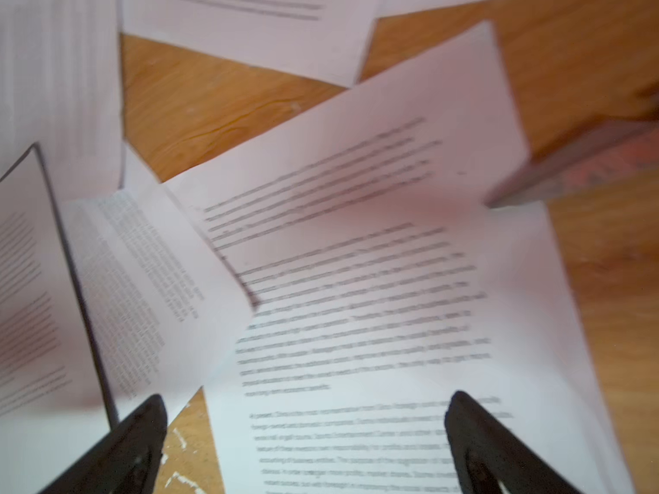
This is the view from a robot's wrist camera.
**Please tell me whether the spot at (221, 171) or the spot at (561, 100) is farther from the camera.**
the spot at (221, 171)

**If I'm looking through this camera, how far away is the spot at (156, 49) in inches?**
7.8 inches

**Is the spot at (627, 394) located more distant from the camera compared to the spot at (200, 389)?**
no

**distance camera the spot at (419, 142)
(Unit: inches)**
5.8 inches

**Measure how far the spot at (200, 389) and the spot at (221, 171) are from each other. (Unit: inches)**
5.5 inches

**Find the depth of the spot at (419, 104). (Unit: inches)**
5.8 inches

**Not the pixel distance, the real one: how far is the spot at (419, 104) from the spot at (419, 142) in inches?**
0.7 inches

